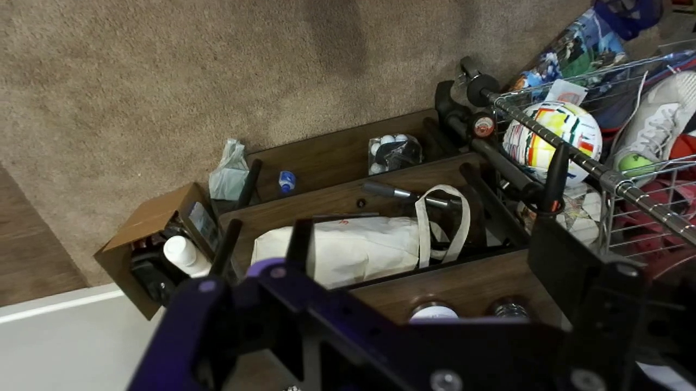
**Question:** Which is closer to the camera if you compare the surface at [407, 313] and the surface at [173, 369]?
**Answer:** The surface at [173, 369].

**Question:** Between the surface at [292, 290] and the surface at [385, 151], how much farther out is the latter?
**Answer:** 104cm.

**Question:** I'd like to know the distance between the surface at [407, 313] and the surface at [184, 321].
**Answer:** 56cm.

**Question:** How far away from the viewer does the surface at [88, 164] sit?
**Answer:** 117cm.

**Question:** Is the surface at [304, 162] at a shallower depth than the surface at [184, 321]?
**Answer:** No.

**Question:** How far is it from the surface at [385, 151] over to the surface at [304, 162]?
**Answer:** 25cm.

